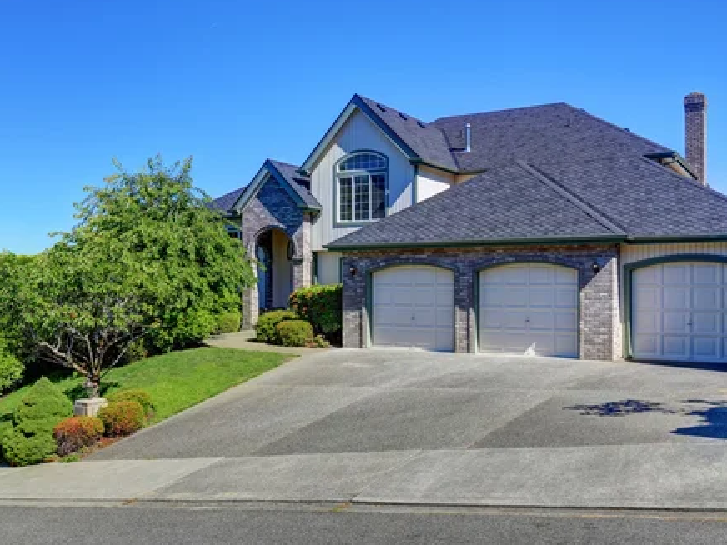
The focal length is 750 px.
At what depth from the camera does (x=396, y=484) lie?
9.28 m

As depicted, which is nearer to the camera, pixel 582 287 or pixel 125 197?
pixel 582 287

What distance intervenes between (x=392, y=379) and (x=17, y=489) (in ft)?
26.7

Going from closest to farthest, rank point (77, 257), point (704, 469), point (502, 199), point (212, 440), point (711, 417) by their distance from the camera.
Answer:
point (704, 469) → point (711, 417) → point (212, 440) → point (77, 257) → point (502, 199)

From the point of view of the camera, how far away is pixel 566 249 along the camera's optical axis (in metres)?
19.1

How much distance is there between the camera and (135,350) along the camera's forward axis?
23.5 metres

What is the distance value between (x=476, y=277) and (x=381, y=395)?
6273 millimetres

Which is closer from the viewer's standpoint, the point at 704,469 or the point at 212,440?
the point at 704,469

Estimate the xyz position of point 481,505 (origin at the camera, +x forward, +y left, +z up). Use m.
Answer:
(8.12, -1.28, -2.53)

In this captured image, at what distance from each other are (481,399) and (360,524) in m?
6.71

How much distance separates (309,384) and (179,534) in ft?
30.4

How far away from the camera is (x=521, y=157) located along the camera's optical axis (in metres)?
27.2

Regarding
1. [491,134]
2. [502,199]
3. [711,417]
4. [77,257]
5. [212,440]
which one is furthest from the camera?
[491,134]

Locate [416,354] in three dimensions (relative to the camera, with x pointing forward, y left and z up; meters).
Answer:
(20.62, -1.44, -2.24)

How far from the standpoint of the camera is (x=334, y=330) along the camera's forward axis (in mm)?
23589

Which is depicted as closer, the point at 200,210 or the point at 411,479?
the point at 411,479

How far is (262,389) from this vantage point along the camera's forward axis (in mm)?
17249

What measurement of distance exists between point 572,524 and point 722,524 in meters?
1.33

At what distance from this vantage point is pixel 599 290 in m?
18.6

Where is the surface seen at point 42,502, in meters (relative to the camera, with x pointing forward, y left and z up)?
(10.77, 4.52, -3.25)

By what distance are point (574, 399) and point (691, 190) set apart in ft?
29.6

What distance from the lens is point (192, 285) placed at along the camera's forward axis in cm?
2227

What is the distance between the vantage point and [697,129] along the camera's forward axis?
28.3 metres
